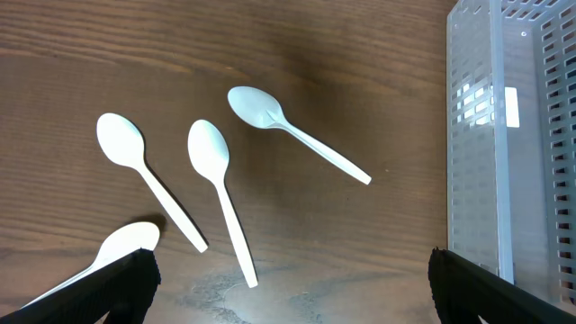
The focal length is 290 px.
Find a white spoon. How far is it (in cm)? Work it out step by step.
Pixel: (209, 153)
Endpoints: (199, 120), (243, 273)
Span in the image = √((243 - 199)² + (273 - 120)²) = 159 px
Actual span ≈ 15.4 cm
Distance = focal length × actual span / span in the image = 290 × 15.4 / 159 = 28.1 cm
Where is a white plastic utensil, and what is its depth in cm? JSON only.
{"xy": [121, 139], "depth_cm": 28.4}
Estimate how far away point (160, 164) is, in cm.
28.4
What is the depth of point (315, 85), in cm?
30.7
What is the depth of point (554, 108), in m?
0.302
